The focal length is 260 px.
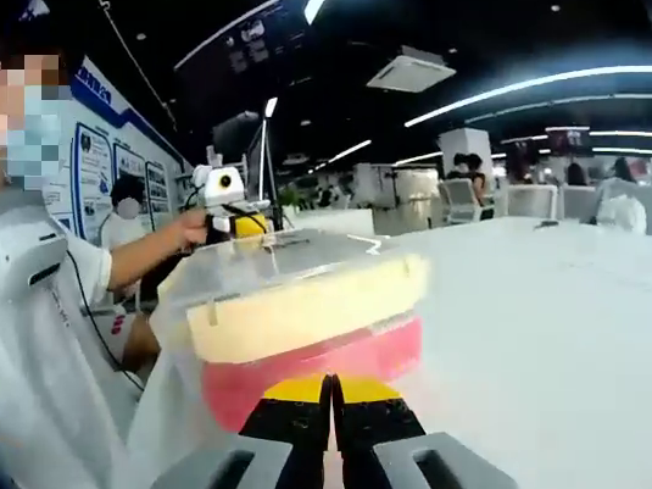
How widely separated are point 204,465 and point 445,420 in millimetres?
134

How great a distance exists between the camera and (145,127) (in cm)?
266.7

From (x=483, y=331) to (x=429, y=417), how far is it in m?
0.119

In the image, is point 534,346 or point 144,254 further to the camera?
point 144,254

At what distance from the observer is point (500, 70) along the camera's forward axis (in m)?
2.466

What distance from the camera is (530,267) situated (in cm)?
33.5

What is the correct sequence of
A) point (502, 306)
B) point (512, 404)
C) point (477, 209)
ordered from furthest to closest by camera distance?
point (477, 209)
point (502, 306)
point (512, 404)

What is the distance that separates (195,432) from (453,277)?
0.372 m

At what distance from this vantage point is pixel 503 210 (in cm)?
162.7

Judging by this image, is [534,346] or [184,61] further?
[184,61]

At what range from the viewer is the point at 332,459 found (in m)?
0.103

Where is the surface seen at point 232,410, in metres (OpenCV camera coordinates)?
(-0.053, 0.091, 0.117)

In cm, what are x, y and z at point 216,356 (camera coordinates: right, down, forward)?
(-4.6, 4.7, 9.5)

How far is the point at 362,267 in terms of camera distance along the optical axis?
0.118 meters

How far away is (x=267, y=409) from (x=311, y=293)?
0.051 metres

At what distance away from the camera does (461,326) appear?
0.220 meters

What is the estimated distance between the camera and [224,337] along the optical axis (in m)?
0.097

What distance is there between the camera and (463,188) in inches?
98.84

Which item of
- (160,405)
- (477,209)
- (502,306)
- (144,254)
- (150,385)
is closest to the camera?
(160,405)

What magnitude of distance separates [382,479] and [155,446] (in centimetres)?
15.6

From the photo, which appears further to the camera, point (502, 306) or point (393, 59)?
point (393, 59)

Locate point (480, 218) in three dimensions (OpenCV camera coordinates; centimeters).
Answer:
(165.9, -29.9, 244.5)

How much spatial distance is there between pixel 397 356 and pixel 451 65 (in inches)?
154.10
